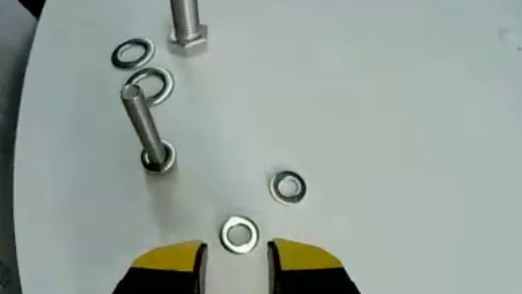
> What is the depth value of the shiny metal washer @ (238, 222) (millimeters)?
136mm
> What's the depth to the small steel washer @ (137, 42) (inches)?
8.8in
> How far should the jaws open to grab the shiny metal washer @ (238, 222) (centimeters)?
1.9cm
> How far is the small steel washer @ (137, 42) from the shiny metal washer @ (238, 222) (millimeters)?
164mm
